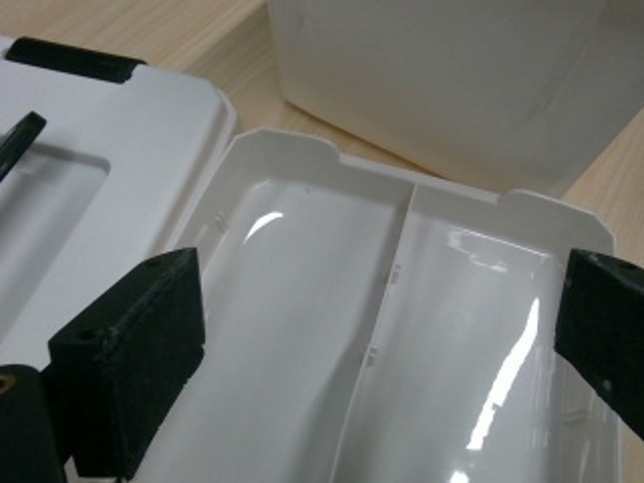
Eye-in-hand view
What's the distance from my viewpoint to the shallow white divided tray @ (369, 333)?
18.8 centimeters or so.
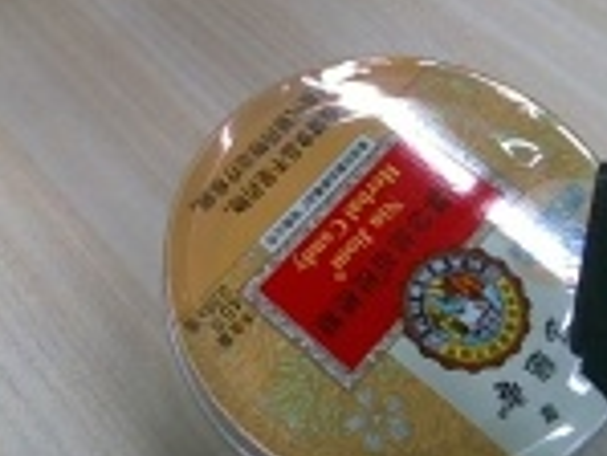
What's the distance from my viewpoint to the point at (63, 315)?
15.5 centimeters or so.
